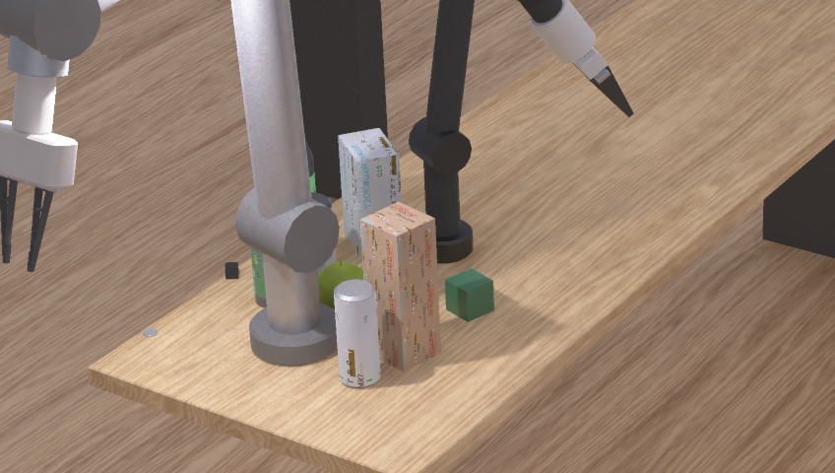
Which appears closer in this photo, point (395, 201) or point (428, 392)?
point (428, 392)

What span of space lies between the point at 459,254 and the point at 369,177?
0.167 meters

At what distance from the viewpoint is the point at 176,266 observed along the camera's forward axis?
4.881 metres

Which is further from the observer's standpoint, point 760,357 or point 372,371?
point 760,357

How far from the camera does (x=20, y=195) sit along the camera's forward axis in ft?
17.044

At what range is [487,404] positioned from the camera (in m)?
3.018

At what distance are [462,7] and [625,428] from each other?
1.296 m

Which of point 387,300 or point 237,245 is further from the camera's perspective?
point 237,245

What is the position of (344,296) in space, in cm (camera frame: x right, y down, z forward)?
(-9.2, 7.5, 300.6)

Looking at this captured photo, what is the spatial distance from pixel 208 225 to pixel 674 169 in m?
1.680

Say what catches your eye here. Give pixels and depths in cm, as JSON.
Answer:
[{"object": "can", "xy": [356, 333], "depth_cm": 302.3}]

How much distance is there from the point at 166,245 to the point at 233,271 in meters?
1.656

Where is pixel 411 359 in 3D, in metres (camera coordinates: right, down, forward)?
(-0.008, 0.158, 3.096)

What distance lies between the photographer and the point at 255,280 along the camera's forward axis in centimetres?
324.9

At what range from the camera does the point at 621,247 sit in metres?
3.366

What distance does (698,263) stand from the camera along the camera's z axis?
480.0 centimetres

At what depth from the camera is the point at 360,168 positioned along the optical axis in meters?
3.295

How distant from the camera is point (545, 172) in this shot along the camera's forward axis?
11.753ft
